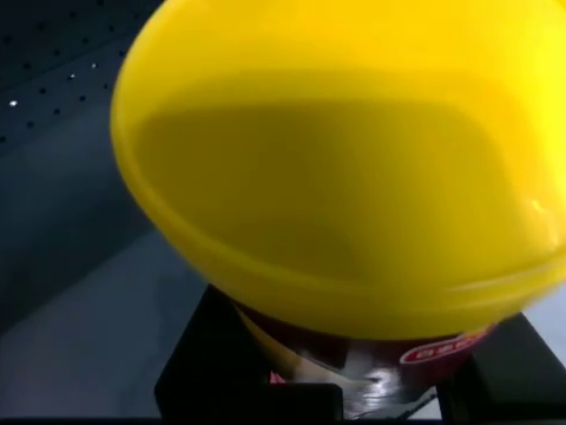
Who's farther from the camera here, the spot at pixel (33, 154) or the spot at pixel (130, 386)?
the spot at pixel (33, 154)

I want to know how far the spot at pixel (140, 357) is from the camera. Give it in cm.
about 28.0 cm

Quick check: how far is the spot at pixel (94, 399) from the spot at pixel (130, 386)? Give it in cm.
about 2.3 cm

Need depth of the spot at pixel (94, 399) from the camera. Give it in cm.
about 26.7 cm

